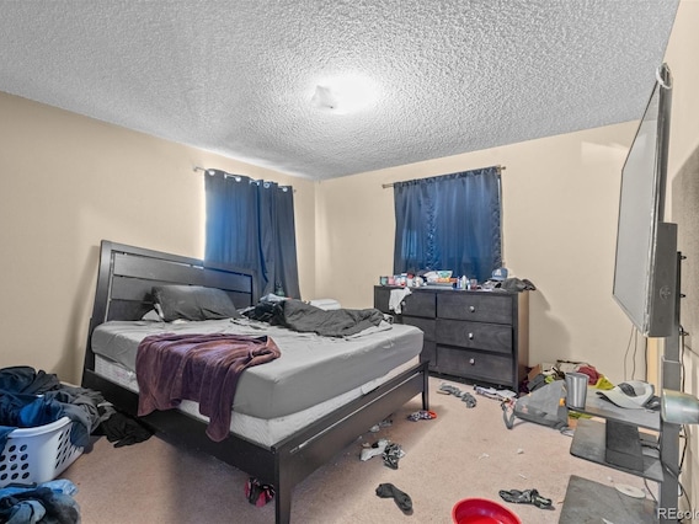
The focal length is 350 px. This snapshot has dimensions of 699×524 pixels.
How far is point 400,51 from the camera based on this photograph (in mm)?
2080

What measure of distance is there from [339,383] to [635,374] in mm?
2800

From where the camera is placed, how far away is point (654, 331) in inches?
37.6

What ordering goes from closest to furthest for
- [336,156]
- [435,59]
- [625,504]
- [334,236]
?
[625,504] < [435,59] < [336,156] < [334,236]

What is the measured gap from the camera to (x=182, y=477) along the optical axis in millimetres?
1933

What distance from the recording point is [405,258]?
14.1 feet

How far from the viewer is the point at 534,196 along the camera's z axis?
3.56 metres

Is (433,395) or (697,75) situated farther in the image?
(433,395)

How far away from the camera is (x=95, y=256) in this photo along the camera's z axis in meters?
3.00

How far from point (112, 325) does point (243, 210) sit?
1850 millimetres

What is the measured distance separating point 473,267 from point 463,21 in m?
2.53

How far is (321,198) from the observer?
515 centimetres

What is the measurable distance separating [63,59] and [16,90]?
78 cm

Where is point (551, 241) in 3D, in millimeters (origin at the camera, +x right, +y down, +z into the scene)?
(1978, -199, 3476)

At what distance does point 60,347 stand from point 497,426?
11.4ft

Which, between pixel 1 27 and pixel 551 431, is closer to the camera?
pixel 1 27

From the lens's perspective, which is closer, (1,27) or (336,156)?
(1,27)

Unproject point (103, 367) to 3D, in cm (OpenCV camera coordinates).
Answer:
(-185, 79, 262)

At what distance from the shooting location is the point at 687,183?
4.59 ft

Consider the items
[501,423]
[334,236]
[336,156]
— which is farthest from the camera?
[334,236]

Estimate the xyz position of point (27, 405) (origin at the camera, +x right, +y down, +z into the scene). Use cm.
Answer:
(-181, 81, 195)

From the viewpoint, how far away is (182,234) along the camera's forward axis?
11.9 ft

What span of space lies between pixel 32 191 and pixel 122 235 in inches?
27.4
